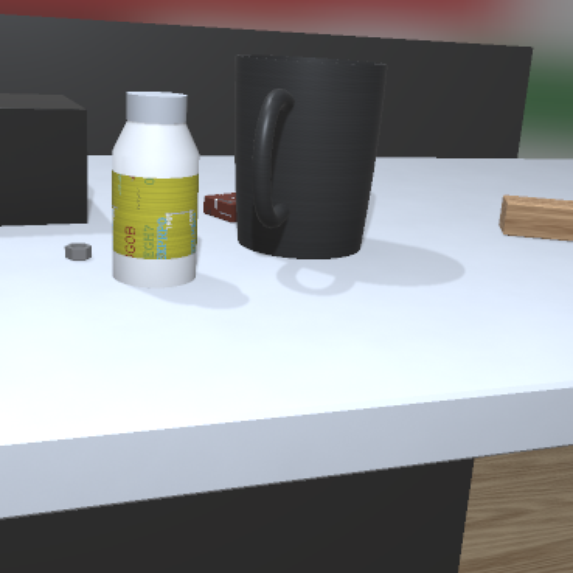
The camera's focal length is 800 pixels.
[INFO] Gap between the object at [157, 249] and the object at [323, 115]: 2.8 centimeters
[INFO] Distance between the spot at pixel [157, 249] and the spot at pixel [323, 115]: 12.3 centimeters
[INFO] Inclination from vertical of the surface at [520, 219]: 0 degrees
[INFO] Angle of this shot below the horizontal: 17 degrees
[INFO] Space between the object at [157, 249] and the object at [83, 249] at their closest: 2.4 centimeters
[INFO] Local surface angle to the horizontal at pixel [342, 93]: 89 degrees
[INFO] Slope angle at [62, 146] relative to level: 90 degrees
